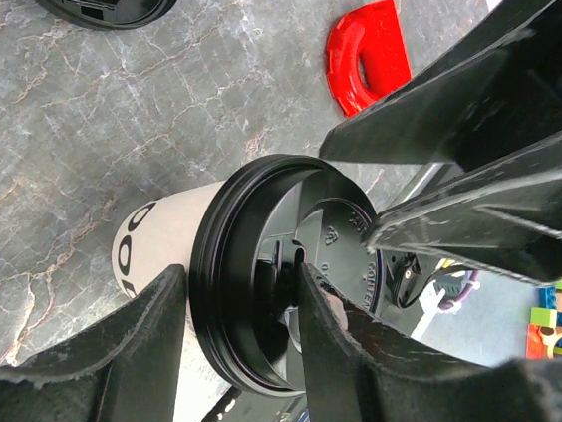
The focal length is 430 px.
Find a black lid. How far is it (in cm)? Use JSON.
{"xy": [100, 4], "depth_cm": 21.2}
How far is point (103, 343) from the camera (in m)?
0.082
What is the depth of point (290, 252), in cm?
14.3
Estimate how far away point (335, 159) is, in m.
0.179
